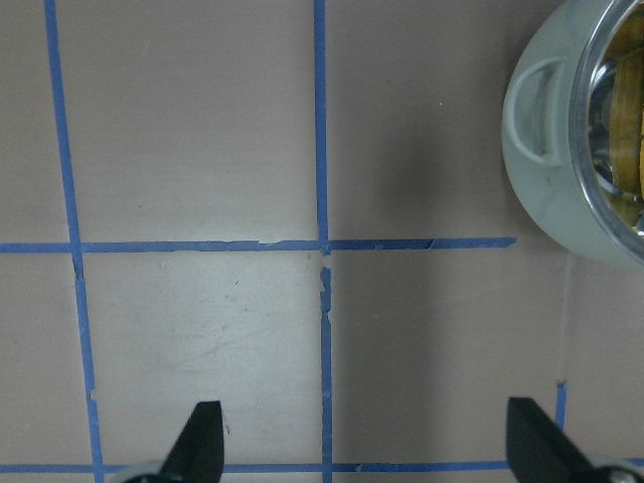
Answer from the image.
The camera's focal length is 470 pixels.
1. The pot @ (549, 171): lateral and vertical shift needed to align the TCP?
Pointing the fingers straight at the pot @ (549, 171) calls for a shift of 146 millimeters right and 88 millimeters up.
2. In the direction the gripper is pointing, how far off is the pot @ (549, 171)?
The forward offset of the pot @ (549, 171) from the gripper's fingertips along the gripper's pointing direction is 184 millimeters.
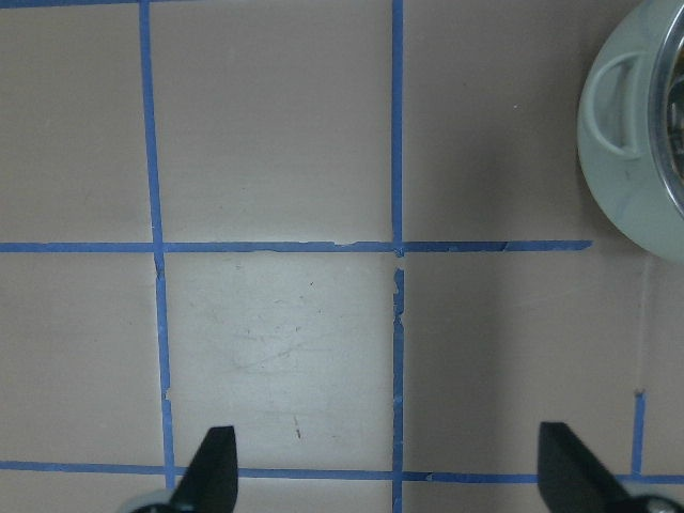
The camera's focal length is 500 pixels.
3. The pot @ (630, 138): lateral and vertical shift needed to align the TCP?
Pointing the fingers straight at the pot @ (630, 138) calls for a shift of 184 millimeters right and 119 millimeters up.
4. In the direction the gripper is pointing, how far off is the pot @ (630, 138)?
The forward offset of the pot @ (630, 138) from the gripper's fingertips along the gripper's pointing direction is 199 millimeters.
